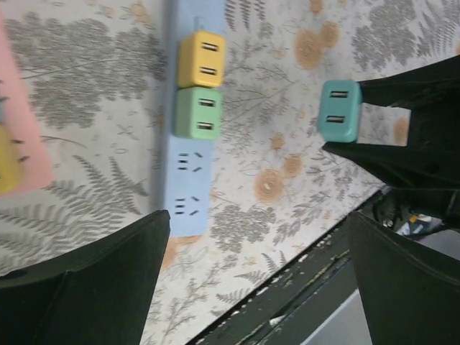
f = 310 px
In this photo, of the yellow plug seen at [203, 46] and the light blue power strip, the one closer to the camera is the yellow plug.
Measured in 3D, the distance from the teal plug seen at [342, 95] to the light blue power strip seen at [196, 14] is 15.2 centimetres.
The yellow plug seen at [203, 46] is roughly 3.7 centimetres across.
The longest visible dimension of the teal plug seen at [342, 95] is 4.4 centimetres.
